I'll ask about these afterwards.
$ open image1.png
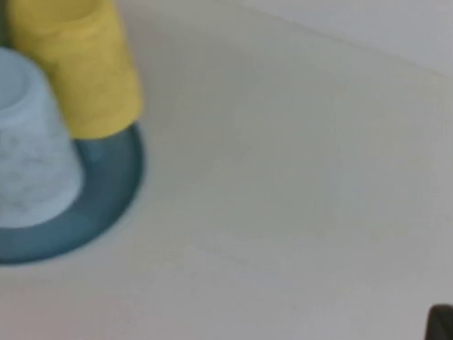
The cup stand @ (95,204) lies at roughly 41.9 cm from the camera.
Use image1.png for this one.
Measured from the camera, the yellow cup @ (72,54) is 33.5 cm away.
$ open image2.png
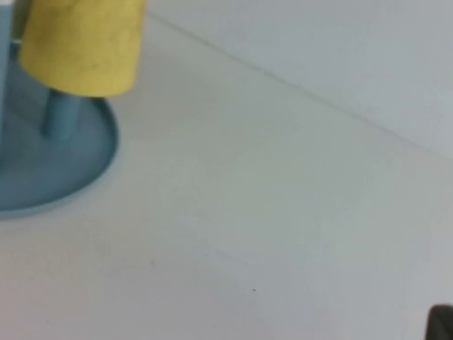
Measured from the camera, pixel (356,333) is 38.2 cm away.
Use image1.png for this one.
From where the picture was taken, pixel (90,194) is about 42.3 cm away.
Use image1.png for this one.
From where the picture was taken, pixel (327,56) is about 56.0 cm away.
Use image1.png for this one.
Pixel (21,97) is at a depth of 32.2 cm.
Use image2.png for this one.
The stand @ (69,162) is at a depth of 40.3 cm.
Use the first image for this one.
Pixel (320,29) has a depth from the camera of 57.7 cm.
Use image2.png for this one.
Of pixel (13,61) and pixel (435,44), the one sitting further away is pixel (435,44).
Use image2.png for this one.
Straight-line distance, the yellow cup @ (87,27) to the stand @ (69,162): 9.9 cm.
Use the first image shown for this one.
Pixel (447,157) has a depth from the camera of 50.5 cm.
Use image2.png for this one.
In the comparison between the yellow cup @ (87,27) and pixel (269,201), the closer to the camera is the yellow cup @ (87,27).
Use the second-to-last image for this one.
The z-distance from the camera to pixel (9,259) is 38.4 cm.
